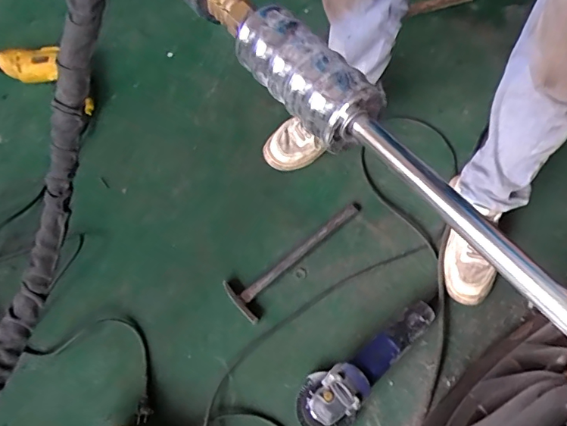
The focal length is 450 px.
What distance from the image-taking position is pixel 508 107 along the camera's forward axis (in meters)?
0.69

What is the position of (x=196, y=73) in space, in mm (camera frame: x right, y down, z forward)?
(-213, -342, 1103)

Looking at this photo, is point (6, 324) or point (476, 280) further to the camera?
point (476, 280)

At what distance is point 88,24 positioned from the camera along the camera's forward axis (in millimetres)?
520

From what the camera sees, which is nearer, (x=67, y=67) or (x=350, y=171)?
(x=67, y=67)

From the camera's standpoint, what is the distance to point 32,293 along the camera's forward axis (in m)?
0.65

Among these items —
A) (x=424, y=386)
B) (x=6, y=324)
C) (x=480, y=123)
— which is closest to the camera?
(x=6, y=324)

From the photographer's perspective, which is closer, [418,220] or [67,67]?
[67,67]

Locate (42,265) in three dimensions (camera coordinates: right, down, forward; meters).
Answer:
(-0.343, 0.075, 0.657)

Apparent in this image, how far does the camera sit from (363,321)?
0.85m

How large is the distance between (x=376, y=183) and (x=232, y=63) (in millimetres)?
467

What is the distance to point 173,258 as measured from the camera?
0.93 m

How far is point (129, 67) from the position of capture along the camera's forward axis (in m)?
1.12

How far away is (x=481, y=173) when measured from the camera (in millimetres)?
788

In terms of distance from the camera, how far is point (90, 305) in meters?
0.91

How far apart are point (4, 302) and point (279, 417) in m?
0.68

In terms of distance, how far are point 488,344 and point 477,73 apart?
2.188 ft

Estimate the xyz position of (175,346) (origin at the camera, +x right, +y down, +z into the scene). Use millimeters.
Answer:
(-204, 253, 866)

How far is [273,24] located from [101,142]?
2.802ft

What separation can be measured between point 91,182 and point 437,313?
0.77 meters

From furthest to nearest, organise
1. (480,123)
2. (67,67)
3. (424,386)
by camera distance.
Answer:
(480,123), (424,386), (67,67)

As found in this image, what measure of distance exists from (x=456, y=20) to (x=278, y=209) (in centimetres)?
69.8
